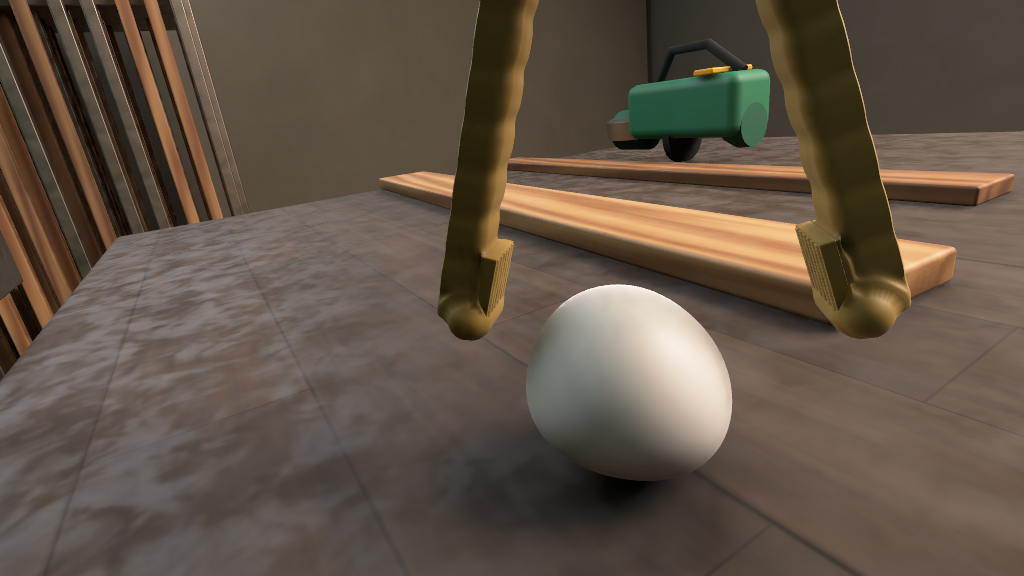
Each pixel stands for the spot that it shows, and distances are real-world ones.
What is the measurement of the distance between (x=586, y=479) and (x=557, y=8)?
132.87 inches

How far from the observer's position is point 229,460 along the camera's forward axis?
0.935 feet

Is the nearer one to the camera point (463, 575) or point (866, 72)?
point (463, 575)

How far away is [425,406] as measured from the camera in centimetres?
31.5

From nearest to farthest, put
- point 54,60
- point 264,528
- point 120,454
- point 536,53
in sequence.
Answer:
1. point 264,528
2. point 120,454
3. point 54,60
4. point 536,53

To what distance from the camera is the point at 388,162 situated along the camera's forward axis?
2757 mm

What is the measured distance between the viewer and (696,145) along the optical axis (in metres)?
1.255

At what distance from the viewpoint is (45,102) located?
1658 millimetres

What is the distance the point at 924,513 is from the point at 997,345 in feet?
0.588

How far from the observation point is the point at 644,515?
0.214m

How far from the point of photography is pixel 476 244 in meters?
0.222

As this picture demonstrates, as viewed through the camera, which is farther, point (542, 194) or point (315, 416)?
point (542, 194)

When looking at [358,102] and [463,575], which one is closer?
[463,575]

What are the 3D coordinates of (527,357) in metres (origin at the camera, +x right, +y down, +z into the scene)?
(0.011, 0.050, 0.362)

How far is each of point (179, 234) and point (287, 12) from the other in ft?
5.783

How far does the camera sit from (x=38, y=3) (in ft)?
4.837

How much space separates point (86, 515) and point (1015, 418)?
0.460 m

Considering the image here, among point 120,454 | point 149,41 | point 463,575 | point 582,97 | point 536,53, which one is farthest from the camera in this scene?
point 582,97

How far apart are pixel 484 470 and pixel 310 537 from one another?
8.3 cm

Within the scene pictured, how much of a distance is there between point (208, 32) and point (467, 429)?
103.18 inches

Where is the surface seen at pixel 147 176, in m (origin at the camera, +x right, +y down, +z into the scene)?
(-1.185, -0.362, 1.645)

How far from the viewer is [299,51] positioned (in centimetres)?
241.7

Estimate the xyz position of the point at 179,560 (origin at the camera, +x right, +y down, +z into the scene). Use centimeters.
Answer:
(-14.4, 11.8, 22.0)
